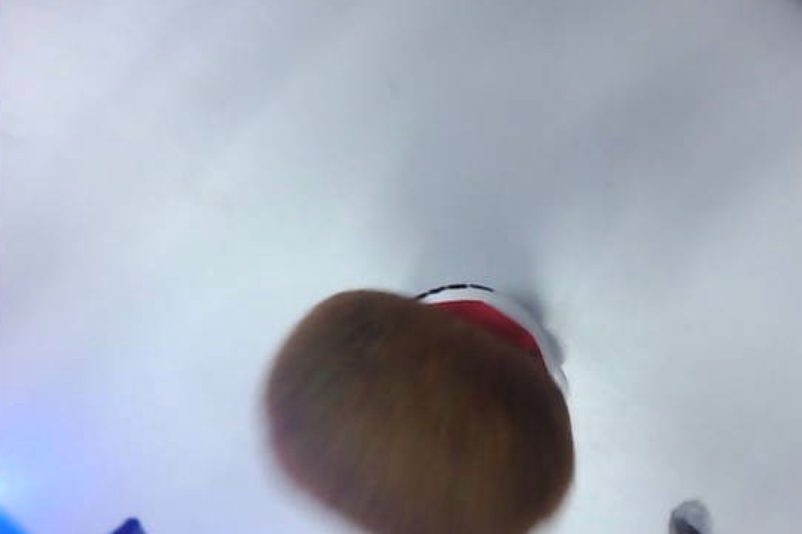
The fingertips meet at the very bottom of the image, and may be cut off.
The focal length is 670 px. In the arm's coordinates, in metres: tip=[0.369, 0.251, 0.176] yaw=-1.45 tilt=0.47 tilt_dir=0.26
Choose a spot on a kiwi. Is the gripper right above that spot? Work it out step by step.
Kiwi: pixel (418, 427)
Going straight down, the gripper lands at: (438, 439)
Gap right in the picture ≈ -0.004 m
Gap up in the picture ≈ 0.002 m
Picture right, in the arm's axes = (cos(yaw), sin(yaw)) = (cos(-1.45), sin(-1.45)) = (0.121, -0.993)
Picture up, in the arm's axes = (-sin(yaw), cos(yaw)) = (0.993, 0.121)
Move = gap right × picture right + gap up × picture up = -0.004 × (0.121, -0.993) + 0.002 × (0.993, 0.121) = (0.002, 0.004) m
New position = tip + move = (0.369, 0.251) + (0.002, 0.004) = (0.371, 0.255) m
Length of the move = √(0.002² + 0.004²) = 0.004 m
Lined up (within 0.02 m)? 0.004 < 0.02, so yes
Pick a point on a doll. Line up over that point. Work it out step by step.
Doll: pixel (498, 317)
Going straight down, the gripper lands at: (438, 439)
Gap right in the picture ≈ 0.009 m
Gap up in the picture ≈ 0.014 m
Picture right, in the arm's axes = (cos(yaw), sin(yaw)) = (cos(-1.45), sin(-1.45)) = (0.121, -0.993)
Picture up, in the arm's axes = (-sin(yaw), cos(yaw)) = (0.993, 0.121)
Move = gap right × picture right + gap up × picture up = 0.009 × (0.121, -0.993) + 0.014 × (0.993, 0.121) = (0.015, -0.007) m
New position = tip + move = (0.369, 0.251) + (0.015, -0.007) = (0.384, 0.244) m
Length of the move = √(0.015² + (-0.007)²) = 0.017 m
Already lined up (within 0.02 m)? 0.017 < 0.02, so yes
